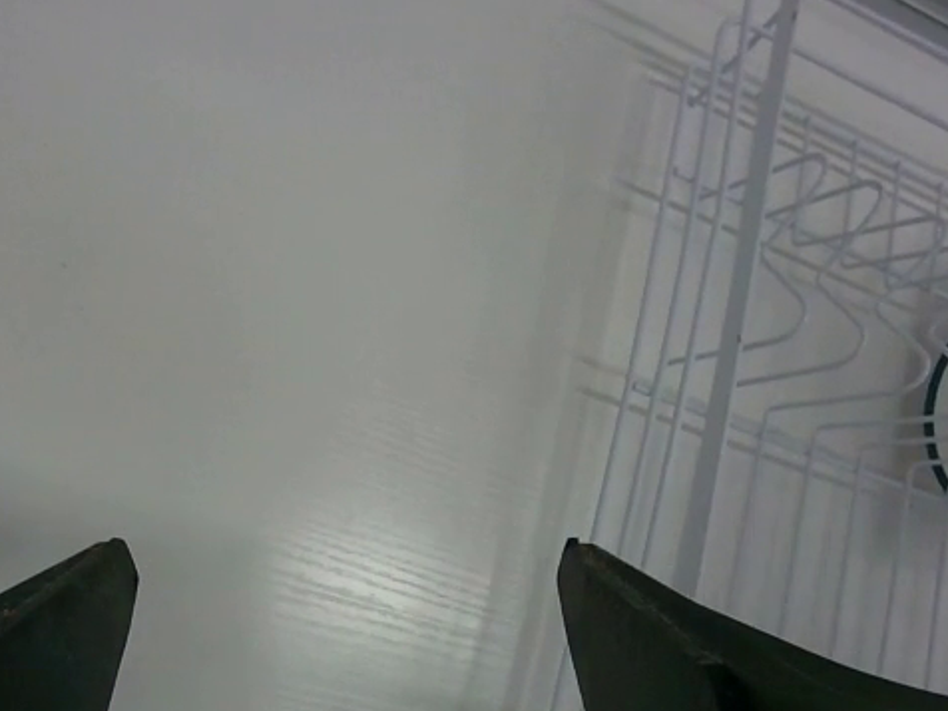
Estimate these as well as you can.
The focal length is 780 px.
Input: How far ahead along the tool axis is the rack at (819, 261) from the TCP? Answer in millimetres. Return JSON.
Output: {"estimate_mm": 267}
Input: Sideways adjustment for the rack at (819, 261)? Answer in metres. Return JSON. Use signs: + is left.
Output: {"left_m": -0.246}
